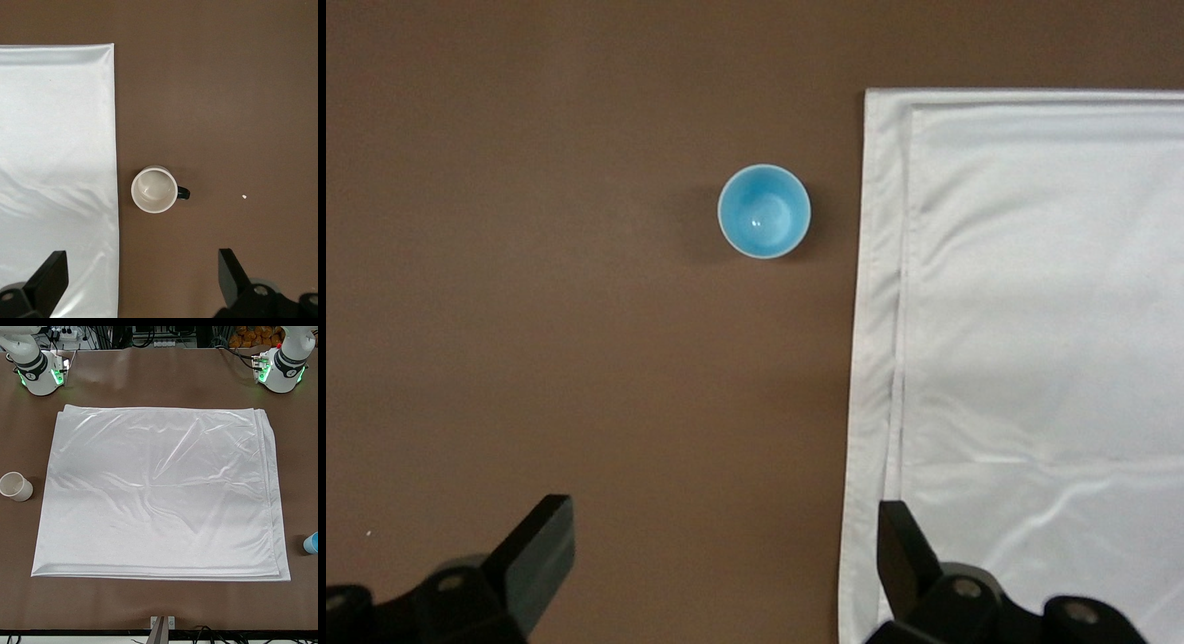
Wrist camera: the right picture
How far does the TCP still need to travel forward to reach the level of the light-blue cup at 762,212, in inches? 13.9 in
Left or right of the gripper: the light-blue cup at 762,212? right
